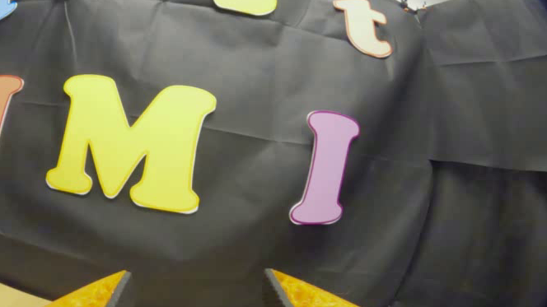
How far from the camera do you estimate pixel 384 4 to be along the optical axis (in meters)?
0.832

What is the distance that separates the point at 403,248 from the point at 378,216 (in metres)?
0.196

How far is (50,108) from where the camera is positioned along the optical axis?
0.430 m

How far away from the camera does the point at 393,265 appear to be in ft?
2.446

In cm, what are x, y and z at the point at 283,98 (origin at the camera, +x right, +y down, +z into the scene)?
(3.0, -15.4, 64.3)

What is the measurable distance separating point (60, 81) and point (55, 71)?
0.127 feet

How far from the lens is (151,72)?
1.737 feet

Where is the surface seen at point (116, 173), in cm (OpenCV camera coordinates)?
(-32.3, 4.5, 47.4)

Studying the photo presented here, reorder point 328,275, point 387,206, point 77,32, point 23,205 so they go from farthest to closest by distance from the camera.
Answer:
1. point 387,206
2. point 328,275
3. point 77,32
4. point 23,205

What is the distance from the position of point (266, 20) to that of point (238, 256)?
712 mm

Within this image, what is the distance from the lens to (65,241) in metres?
0.417

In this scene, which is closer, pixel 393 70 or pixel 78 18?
pixel 78 18

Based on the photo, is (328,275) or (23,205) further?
(328,275)

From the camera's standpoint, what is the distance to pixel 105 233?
0.452m

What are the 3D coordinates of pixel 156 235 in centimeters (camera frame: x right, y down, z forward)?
(-24.0, 20.1, 49.3)

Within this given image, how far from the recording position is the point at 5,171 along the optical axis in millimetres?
366

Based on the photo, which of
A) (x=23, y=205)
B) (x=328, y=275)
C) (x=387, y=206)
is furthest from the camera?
(x=387, y=206)

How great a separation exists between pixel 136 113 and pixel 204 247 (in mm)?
368

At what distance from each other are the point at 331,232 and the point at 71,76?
79.2 cm

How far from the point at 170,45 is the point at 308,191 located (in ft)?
1.711

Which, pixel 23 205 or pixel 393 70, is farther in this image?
pixel 393 70

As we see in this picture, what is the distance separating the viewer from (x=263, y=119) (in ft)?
2.006

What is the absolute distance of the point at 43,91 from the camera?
0.423 meters
